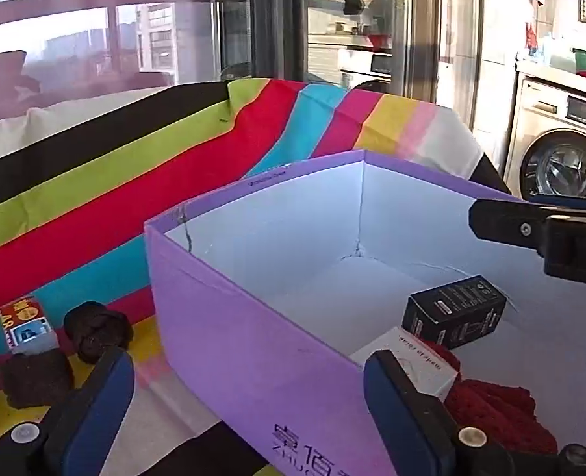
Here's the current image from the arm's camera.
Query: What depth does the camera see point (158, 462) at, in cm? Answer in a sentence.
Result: The distance between the lens and point (158, 462) is 20.5 cm.
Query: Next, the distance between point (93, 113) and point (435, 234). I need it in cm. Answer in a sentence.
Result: As the crow flies, point (93, 113) to point (435, 234) is 38.0 cm.
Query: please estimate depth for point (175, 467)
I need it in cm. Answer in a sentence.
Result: The distance from the camera to point (175, 467) is 20.3 cm.
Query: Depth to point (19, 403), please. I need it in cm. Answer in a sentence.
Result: From the viewpoint of this photo, point (19, 403) is 20.8 cm away.
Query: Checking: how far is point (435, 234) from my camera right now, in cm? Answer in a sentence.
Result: Looking through the camera, point (435, 234) is about 35.8 cm away.
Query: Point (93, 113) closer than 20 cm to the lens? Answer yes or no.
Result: no
